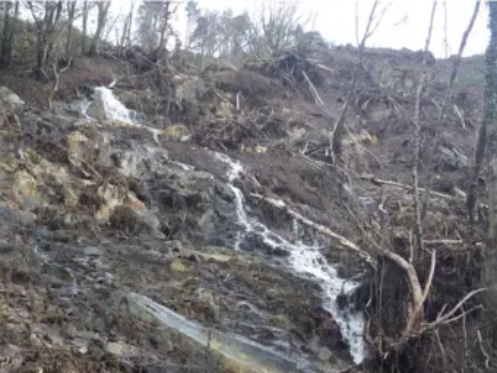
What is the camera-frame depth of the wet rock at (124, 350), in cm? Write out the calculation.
Opposite edges: (105, 344), (138, 355)
Actual size across the view ~ 33.1 cm
Size in pixels = sqrt((138 - 105)**2 + (355 - 344)**2) = 35 px
Focal length ~ 600 px
Distance = focal length * actual size / size in pixels = 600 * 33.1 / 35 = 567.4 cm
